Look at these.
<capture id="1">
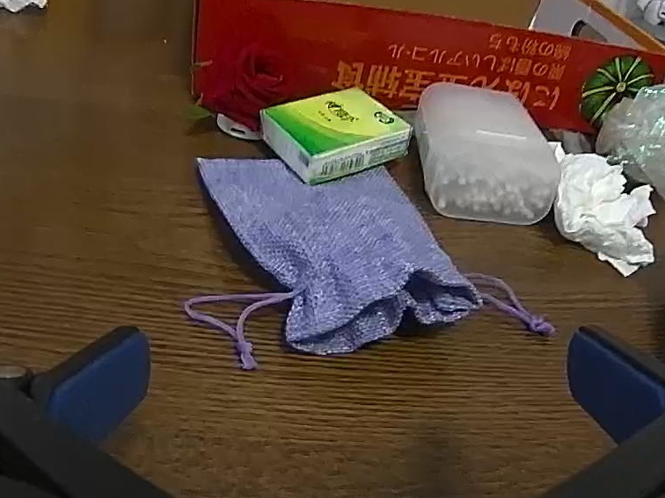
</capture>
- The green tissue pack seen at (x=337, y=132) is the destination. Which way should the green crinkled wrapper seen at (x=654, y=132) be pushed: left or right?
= left
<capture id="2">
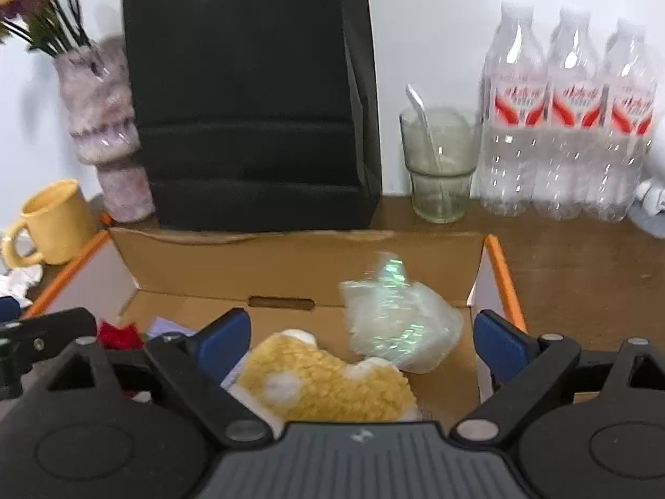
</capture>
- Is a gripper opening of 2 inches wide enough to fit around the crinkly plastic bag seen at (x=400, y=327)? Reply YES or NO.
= NO
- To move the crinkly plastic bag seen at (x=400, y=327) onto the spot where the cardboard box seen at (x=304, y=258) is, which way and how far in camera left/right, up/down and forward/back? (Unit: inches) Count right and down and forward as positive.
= (-2.6, -1.4, 2.5)
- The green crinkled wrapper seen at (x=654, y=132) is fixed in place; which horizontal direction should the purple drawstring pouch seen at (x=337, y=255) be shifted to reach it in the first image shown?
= right
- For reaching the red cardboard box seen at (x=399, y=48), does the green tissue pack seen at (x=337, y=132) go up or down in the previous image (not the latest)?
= up
